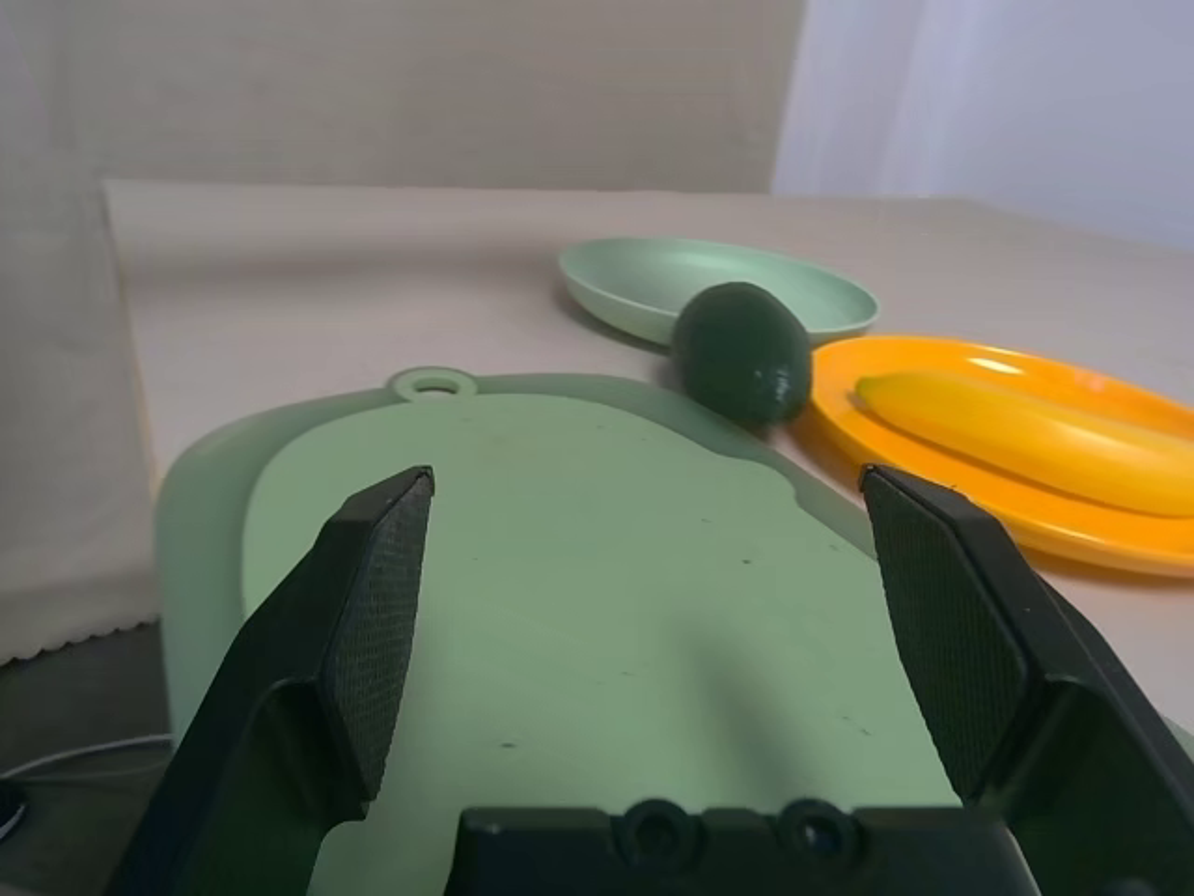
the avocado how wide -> 6.4cm
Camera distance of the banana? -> 26.8cm
